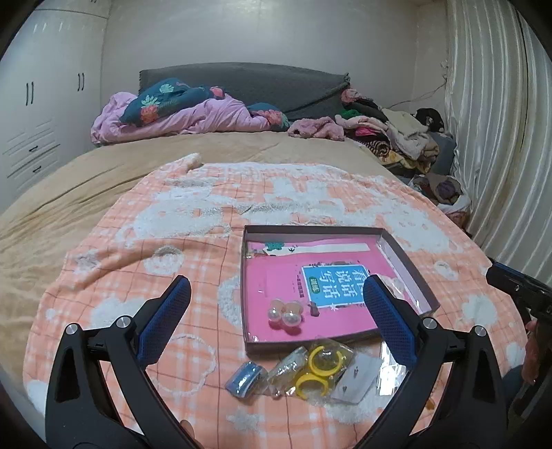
> I'm trying to tell which is farther from the camera, pixel <396, 156> or pixel <428, 332>.
Pixel <396, 156>
> I'd like to know which is nearer the camera: pixel <288, 278> or pixel <378, 142>.
Pixel <288, 278>
> Compute the norm of the vector from pixel <378, 142> to pixel <300, 189>.
124.6cm
